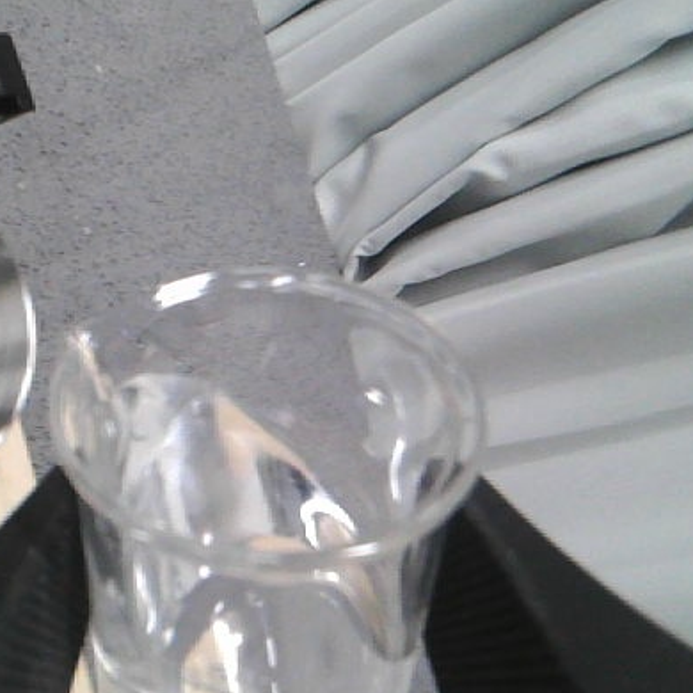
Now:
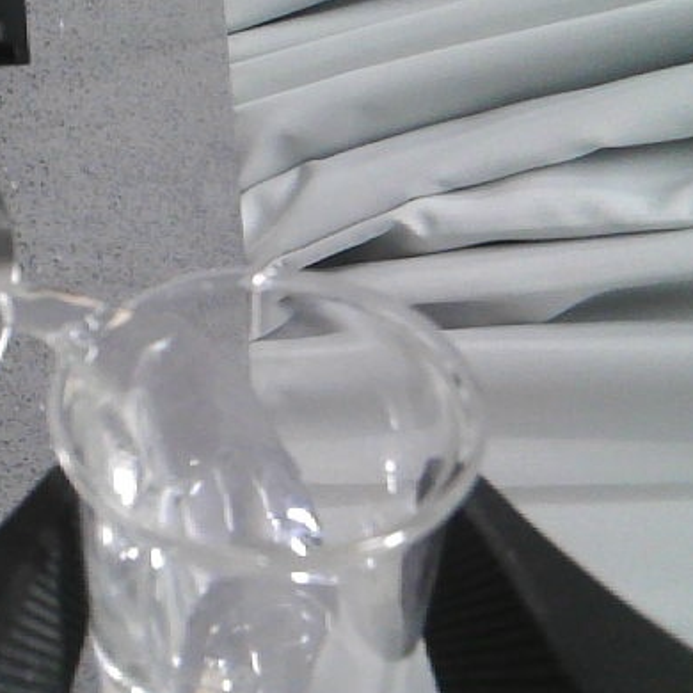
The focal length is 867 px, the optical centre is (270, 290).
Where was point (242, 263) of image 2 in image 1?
[331, 252]
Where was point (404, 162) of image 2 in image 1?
[467, 110]
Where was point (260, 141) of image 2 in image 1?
[320, 128]
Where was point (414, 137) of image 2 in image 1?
[472, 82]
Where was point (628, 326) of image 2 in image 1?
out of view
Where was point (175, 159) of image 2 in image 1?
[239, 167]
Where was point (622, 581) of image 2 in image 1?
out of view
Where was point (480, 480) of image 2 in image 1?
on the gripper
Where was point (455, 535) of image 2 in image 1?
on the gripper
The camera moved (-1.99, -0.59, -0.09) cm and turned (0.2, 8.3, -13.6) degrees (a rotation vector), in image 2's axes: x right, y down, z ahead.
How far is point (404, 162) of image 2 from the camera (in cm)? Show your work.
Match in image 1: (467, 110)
Lens distortion: small
With the camera's turn undone = (467, 110) rotated by (-0.2, -8.3, 13.6) degrees = (374, 153)
Disparity in x = 374 - 404 = -30 px
Pixels from centre = 374 - 270 = 104 px
Depth = (focal length · move right - pixels from centre · move ahead) / disparity = (867 · (-1.99) - 104 · (-0.09)) / (-30) = (-1725.33 - (-9.36)) / (-30) = -1715.97 / (-30) = 57.2 cm
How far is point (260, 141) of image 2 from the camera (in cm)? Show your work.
Match in image 1: (320, 128)
Lens distortion: small
With the camera's turn undone = (320, 128) rotated by (-0.2, -8.3, 13.6) degrees = (232, 133)
Disparity in x = 232 - 260 = -28 px
Pixels from centre = 232 - 270 = -38 px
Depth = (focal length · move right - pixels from centre · move ahead) / disparity = (867 · (-1.99) - (-38) · (-0.09)) / (-28) = (-1725.33 - 3.42) / (-28) = -1728.75 / (-28) = 61.7 cm
